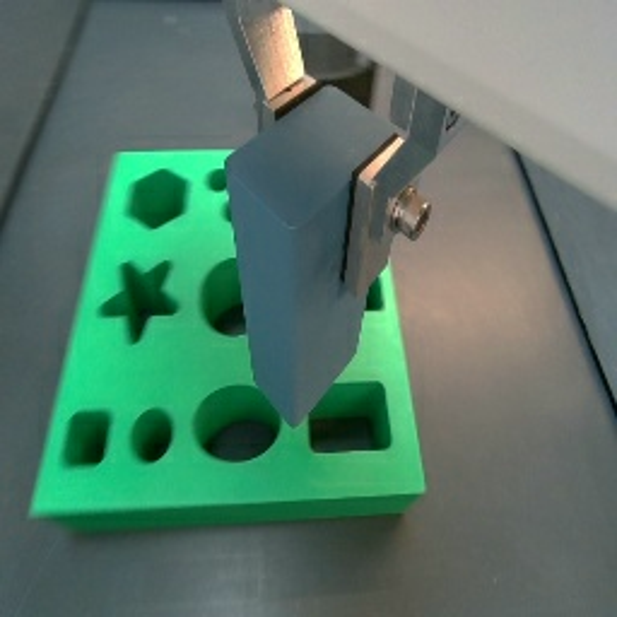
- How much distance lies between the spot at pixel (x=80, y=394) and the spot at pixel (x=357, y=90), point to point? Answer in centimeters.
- Approximately 32.3 cm
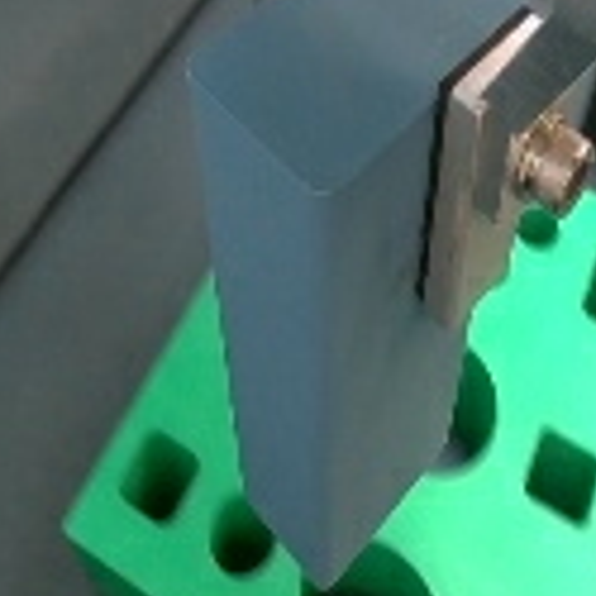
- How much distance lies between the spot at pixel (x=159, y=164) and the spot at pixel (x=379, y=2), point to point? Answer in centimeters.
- Approximately 32.8 cm
